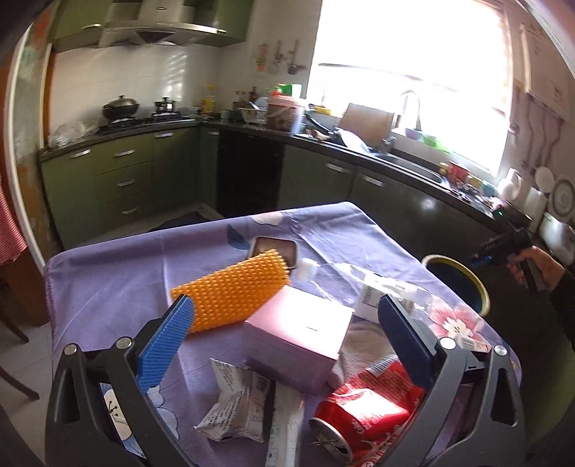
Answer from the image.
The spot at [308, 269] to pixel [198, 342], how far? Roughly 16.0 cm.
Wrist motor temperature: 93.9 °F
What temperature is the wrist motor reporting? 93.9 °F
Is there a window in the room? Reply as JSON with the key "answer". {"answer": "yes"}
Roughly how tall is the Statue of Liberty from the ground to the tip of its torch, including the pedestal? It is about 93 metres (305 feet) tall.
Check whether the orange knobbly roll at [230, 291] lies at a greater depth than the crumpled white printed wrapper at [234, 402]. Yep.
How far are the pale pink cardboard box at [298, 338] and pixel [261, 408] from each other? Roughly 7.1 cm.
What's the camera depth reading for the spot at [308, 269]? Roughly 28.0 cm.
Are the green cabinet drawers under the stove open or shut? The drawers are shut.
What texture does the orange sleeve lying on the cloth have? An open net or mesh
